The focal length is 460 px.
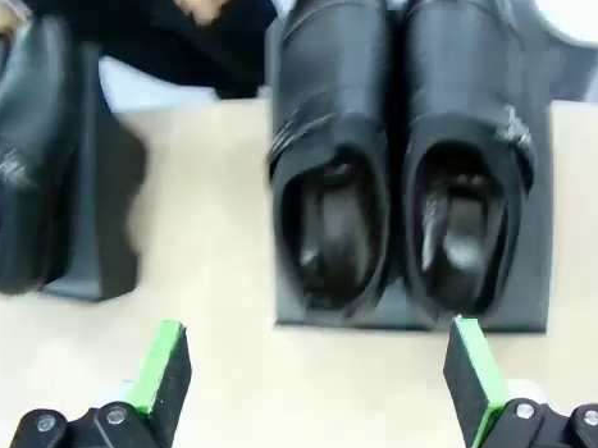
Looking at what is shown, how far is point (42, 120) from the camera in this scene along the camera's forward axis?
35.4 centimetres

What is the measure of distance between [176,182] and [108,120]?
0.319ft

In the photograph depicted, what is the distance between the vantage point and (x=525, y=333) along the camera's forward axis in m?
0.31

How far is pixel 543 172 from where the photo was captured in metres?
0.30

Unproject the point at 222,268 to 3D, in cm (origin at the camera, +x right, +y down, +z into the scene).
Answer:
(-7.3, 4.3, 43.8)

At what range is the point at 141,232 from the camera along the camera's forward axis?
467mm

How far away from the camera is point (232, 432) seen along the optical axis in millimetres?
411

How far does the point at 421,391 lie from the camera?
0.38 meters

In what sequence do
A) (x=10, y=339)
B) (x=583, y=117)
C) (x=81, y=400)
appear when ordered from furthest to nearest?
(x=10, y=339) → (x=81, y=400) → (x=583, y=117)

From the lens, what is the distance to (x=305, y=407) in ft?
1.30

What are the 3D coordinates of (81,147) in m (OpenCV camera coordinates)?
(-0.199, -0.068, 0.388)

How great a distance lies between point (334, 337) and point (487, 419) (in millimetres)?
303

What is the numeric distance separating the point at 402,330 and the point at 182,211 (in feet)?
0.82

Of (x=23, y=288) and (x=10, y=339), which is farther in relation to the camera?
(x=10, y=339)

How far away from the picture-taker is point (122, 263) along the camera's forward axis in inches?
17.00

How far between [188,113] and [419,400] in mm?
365

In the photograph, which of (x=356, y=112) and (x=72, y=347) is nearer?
(x=356, y=112)

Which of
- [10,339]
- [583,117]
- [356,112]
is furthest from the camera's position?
[10,339]

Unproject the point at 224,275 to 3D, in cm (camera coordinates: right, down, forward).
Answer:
(-7.1, 5.0, 43.7)

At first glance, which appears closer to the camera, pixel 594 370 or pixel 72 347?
pixel 594 370

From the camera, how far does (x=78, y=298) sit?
1.343ft

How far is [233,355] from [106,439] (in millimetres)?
337

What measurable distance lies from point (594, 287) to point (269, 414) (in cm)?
31.7
